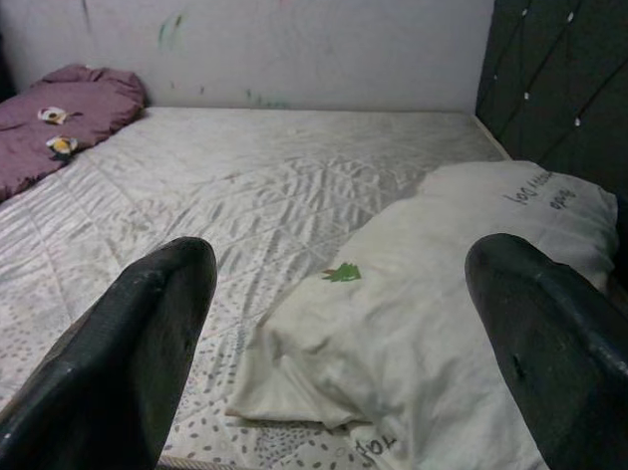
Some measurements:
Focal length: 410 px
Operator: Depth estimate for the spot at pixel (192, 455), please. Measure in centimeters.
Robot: 42.5
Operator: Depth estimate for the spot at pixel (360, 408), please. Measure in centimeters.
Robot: 41.2
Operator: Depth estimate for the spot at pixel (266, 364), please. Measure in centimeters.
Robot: 48.5
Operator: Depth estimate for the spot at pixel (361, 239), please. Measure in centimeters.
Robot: 53.4
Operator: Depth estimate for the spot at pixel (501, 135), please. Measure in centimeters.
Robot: 115.2
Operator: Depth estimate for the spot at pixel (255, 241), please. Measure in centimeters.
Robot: 76.8
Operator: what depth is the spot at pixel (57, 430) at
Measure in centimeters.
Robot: 5.2
